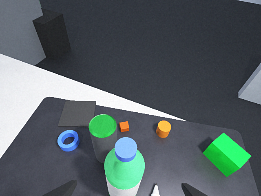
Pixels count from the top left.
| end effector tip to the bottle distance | 85 millimeters |
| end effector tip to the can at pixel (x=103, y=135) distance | 160 millimeters |
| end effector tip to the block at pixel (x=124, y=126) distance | 302 millimeters |
